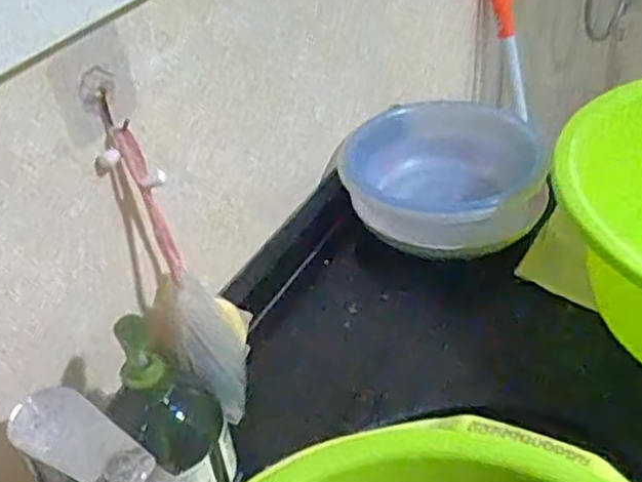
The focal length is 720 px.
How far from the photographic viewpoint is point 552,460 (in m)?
0.509

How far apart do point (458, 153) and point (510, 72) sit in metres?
0.394

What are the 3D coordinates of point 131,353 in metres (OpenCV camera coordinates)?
(-0.119, 0.070, 0.450)

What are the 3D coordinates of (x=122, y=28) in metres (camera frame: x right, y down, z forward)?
(-0.124, -0.133, 0.449)

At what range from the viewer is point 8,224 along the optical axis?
42.0 centimetres

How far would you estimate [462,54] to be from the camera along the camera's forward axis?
111.8 centimetres

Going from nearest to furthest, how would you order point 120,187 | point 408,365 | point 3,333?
point 3,333 < point 120,187 < point 408,365

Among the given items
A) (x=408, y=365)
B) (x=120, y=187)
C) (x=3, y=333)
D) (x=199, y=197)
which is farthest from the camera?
(x=408, y=365)

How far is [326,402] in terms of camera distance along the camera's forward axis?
643 mm

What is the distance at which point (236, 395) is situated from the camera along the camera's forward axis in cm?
53.4

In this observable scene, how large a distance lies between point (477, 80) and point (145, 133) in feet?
2.565

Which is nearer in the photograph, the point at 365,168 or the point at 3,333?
the point at 3,333

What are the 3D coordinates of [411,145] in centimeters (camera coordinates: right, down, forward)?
(10.0, -10.6, 79.5)

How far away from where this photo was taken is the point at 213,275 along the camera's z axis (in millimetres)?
609

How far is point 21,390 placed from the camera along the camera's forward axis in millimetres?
452

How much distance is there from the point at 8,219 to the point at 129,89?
0.120 meters

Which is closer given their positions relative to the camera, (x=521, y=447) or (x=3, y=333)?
(x=3, y=333)

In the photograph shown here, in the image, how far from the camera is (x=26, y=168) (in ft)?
1.381

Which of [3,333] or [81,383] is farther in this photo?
[81,383]

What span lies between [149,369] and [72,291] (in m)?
0.078

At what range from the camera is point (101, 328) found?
0.509 meters

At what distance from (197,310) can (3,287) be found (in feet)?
0.462

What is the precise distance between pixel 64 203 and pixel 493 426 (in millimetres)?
345
